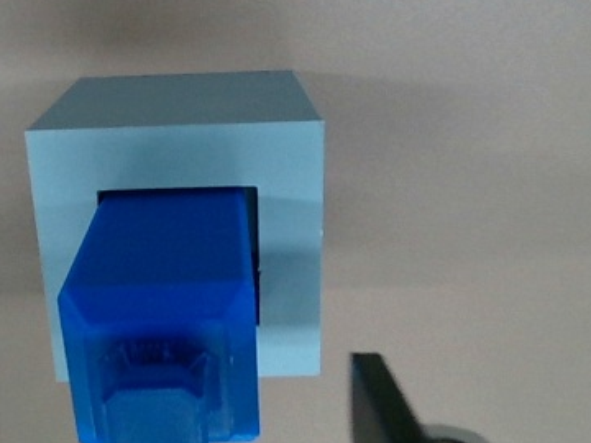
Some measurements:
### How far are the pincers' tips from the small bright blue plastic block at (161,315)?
~0.8 inches

